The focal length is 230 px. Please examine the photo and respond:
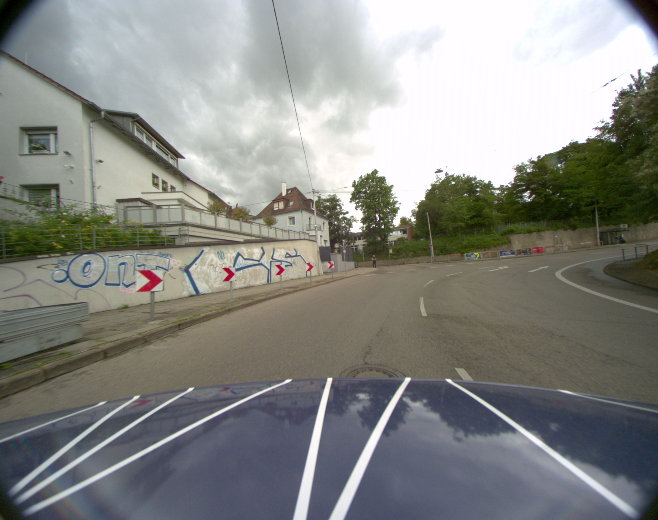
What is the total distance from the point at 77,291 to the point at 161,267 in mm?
2600

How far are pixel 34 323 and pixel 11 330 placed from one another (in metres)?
0.26

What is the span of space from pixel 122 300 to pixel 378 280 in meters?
11.6

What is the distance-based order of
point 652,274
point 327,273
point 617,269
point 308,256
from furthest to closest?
point 327,273, point 308,256, point 617,269, point 652,274

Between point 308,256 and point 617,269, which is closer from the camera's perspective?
point 617,269

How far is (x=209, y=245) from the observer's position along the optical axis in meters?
12.4

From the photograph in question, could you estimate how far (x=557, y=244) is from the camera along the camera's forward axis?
124 feet

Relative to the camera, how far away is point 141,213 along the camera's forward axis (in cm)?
1109

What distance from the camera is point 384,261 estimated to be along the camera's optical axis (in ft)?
150

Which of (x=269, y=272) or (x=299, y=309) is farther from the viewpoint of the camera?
(x=269, y=272)

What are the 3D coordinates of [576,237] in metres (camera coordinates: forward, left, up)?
(39.43, -42.07, 4.22)

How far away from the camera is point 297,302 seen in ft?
29.3

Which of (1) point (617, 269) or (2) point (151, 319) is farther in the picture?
(1) point (617, 269)

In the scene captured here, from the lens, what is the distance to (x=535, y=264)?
19471 mm

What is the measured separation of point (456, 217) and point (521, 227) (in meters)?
9.33

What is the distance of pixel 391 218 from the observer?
46.3 m

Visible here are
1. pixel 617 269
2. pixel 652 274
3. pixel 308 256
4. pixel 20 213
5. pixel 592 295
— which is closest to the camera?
pixel 592 295

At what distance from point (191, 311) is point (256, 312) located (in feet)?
6.64

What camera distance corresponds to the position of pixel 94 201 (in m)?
11.2

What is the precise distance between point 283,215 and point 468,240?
28910mm

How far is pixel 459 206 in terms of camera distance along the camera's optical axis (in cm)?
4060

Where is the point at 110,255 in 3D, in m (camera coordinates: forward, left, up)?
(7.94, 7.56, 0.24)

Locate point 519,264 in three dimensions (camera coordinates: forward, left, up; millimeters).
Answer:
(19717, -16097, -205)
